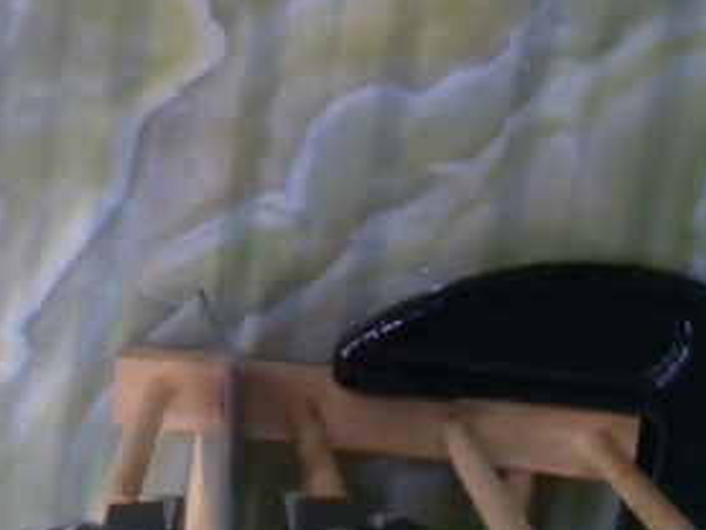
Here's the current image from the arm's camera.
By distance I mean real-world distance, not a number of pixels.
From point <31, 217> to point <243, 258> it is 6.5 centimeters.
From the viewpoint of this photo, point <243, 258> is 34.6 centimeters away.
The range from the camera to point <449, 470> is 36.4 centimeters.
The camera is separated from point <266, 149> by 34.1 centimeters.
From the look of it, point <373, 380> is 33.9 centimeters from the camera.
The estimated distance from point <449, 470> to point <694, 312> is 8.7 centimeters.
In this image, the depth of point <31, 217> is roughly 33.8 centimeters.
